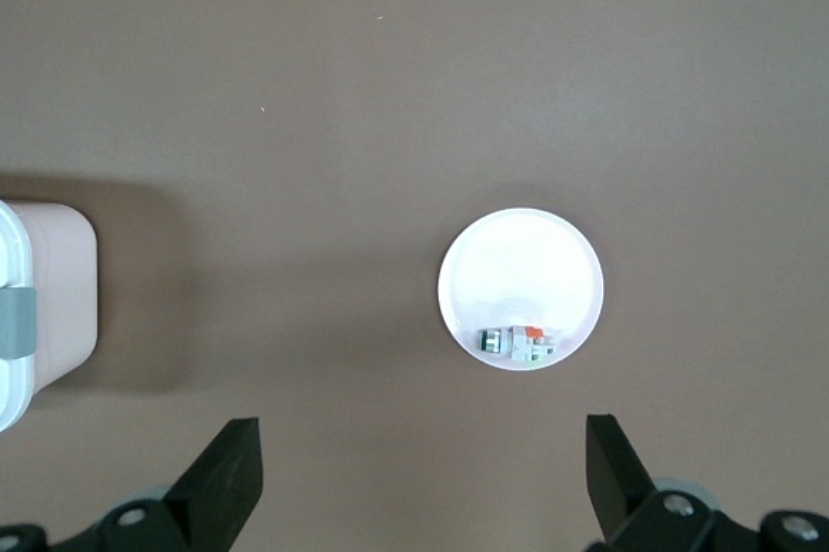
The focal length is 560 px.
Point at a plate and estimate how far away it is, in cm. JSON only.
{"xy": [522, 266], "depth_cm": 63.1}
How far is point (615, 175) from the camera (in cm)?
62.1
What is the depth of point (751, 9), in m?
0.599
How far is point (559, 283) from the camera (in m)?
0.629
